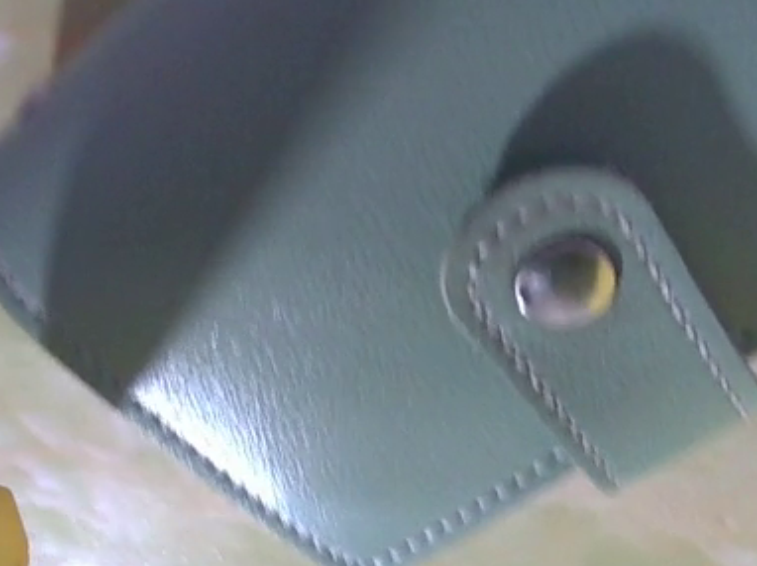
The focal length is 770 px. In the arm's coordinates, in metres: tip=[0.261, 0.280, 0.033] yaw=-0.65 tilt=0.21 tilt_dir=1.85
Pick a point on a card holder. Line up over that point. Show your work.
Card holder: pixel (405, 115)
Where the gripper would land: (408, 497)
Gap right in the picture ≈ 0.001 m
Gap up in the picture ≈ 0.048 m
Picture right, in the arm's axes = (cos(yaw), sin(yaw)) = (cos(-0.65), sin(-0.65)) = (0.796, -0.605)
Picture up, in the arm's axes = (-sin(yaw), cos(yaw)) = (0.605, 0.796)
Move = gap right × picture right + gap up × picture up = 0.001 × (0.796, -0.605) + 0.048 × (0.605, 0.796) = (0.030, 0.038) m
Goal = tip + move = (0.261, 0.280) + (0.030, 0.038) = (0.291, 0.318) m
Length of the move = √(0.030² + 0.038²) = 0.048 m
Lined up before the move (within 0.02 m)? 0.048 ≥ 0.02, so no
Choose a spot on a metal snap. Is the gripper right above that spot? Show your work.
Metal snap: pixel (567, 278)
Where the gripper would land: (408, 497)
Gap right in the picture ≈ 0.017 m
Gap up in the picture ≈ 0.032 m
Picture right, in the arm's axes = (cos(yaw), sin(yaw)) = (cos(-0.65), sin(-0.65)) = (0.796, -0.605)
Picture up, in the arm's axes = (-sin(yaw), cos(yaw)) = (0.605, 0.796)
Move = gap right × picture right + gap up × picture up = 0.017 × (0.796, -0.605) + 0.032 × (0.605, 0.796) = (0.033, 0.015) m
Goal = tip + move = (0.261, 0.280) + (0.033, 0.015) = (0.294, 0.295) m
Length of the move = √(0.033² + 0.015²) = 0.036 m
Lined up (within 0.02 m)? 0.036 ≥ 0.02, so no
